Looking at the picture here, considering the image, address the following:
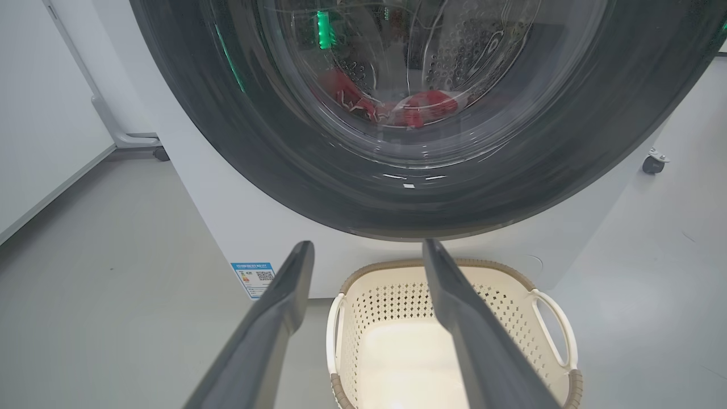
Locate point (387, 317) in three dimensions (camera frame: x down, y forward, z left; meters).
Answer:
(0.202, 0.463, -0.043)

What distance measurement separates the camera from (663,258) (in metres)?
0.57

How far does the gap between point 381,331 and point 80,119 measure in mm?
1018

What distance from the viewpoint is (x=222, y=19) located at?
233 mm

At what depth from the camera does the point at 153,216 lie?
70.6cm

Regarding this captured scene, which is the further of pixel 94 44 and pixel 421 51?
pixel 94 44

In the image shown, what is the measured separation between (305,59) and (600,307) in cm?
63.4

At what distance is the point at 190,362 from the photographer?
1.426 feet

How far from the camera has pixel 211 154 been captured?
0.31 meters

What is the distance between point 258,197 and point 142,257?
458mm

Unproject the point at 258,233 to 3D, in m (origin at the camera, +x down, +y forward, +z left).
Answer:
(0.053, 0.394, 0.145)

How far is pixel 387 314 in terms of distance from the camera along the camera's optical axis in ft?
1.51

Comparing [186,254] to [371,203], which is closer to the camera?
[371,203]

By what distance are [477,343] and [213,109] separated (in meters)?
0.27

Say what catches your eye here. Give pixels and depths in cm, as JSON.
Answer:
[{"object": "glossy black door", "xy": [284, 153], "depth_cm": 28.7}, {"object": "white washing machine", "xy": [226, 216], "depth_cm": 37.1}]

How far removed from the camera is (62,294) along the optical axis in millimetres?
537

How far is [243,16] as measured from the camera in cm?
24.0
